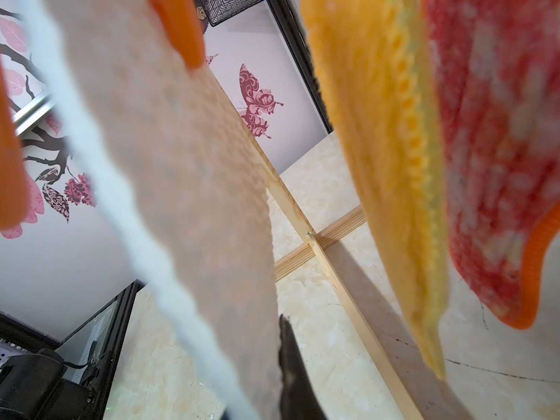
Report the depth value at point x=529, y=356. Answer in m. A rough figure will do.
0.20
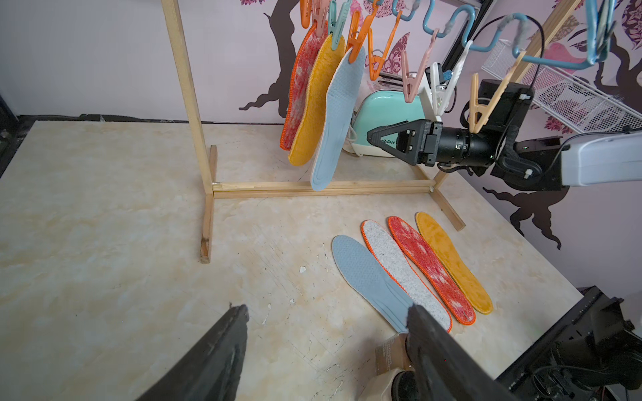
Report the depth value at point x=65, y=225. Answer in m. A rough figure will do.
0.35
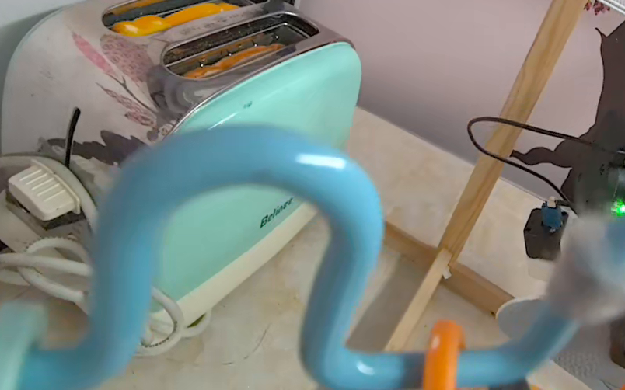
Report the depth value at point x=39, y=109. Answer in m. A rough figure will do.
0.41
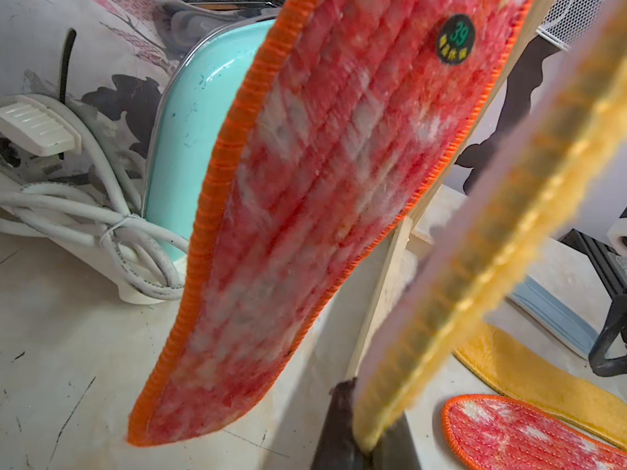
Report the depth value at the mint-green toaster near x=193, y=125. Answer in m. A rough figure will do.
0.23
